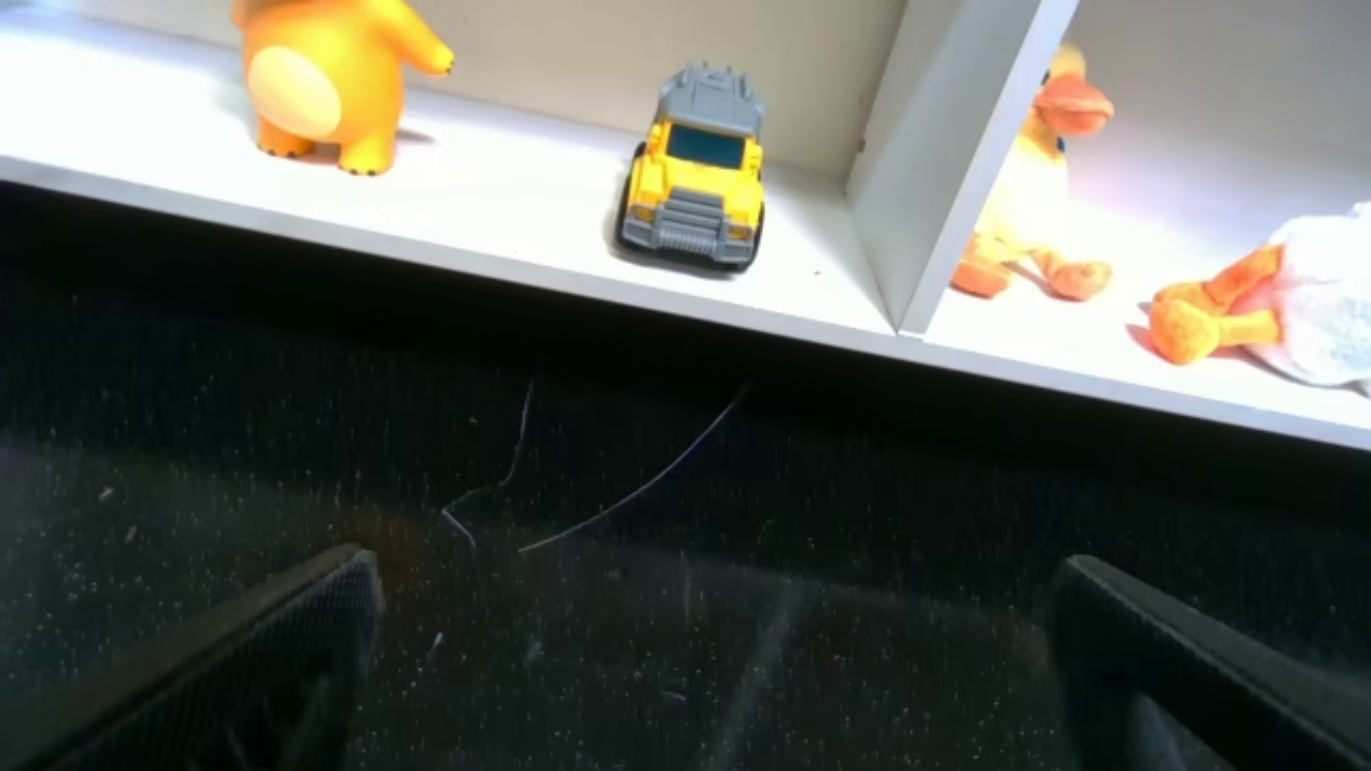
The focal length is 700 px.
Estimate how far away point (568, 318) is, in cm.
43.0
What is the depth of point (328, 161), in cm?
33.1
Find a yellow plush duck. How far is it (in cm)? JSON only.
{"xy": [1020, 221], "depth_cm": 34.5}
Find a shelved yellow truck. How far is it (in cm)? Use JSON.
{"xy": [692, 210], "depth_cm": 28.0}
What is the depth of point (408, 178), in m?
0.332
